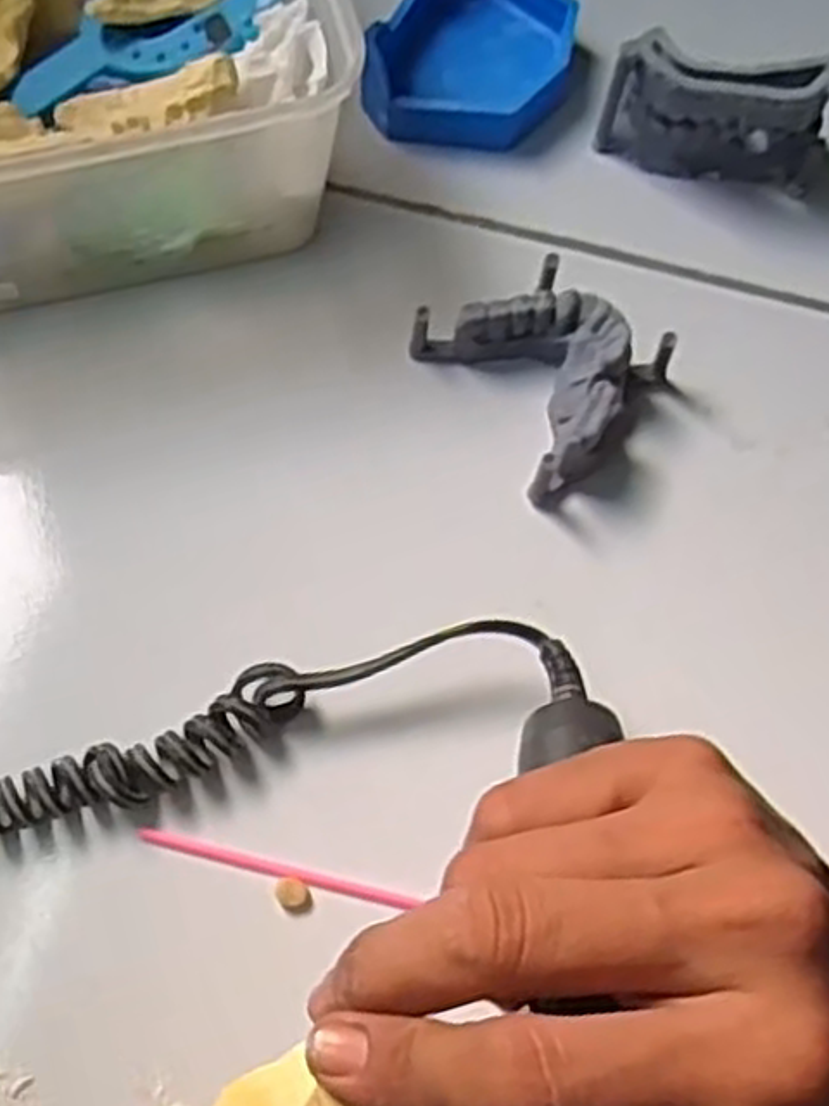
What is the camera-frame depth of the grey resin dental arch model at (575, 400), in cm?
37.4
